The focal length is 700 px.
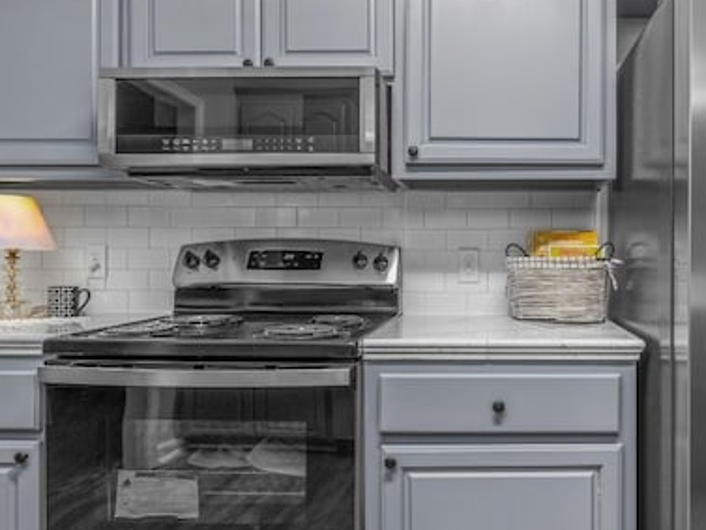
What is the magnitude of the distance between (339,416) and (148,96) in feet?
3.31

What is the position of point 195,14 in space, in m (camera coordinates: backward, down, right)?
(-2.07, -0.71, -0.44)

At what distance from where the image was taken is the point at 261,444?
1724 mm

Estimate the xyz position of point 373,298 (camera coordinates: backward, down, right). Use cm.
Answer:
(-229, 11, 7)

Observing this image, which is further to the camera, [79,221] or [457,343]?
[79,221]

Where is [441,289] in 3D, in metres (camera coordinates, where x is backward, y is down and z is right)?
(-2.36, 0.08, 0.30)

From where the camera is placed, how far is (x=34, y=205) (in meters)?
2.34

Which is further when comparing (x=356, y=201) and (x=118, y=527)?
(x=356, y=201)

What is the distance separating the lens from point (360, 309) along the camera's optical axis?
2.29 m

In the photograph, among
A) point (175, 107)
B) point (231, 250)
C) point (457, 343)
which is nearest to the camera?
point (457, 343)

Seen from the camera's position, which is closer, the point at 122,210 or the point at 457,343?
the point at 457,343

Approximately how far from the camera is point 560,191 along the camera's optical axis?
228 centimetres

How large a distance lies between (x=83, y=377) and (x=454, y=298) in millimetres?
1148

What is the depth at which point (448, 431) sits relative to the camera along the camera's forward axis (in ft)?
5.51

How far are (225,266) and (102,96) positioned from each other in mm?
652

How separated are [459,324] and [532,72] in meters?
0.75

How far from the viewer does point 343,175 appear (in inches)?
79.0

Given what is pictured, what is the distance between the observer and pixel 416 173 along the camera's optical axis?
202 cm

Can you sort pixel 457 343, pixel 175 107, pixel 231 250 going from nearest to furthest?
pixel 457 343 → pixel 175 107 → pixel 231 250

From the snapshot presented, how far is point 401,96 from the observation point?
1994 mm

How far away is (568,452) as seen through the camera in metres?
1.64

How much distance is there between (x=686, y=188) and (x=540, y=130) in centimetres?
63

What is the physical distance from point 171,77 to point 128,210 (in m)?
0.69
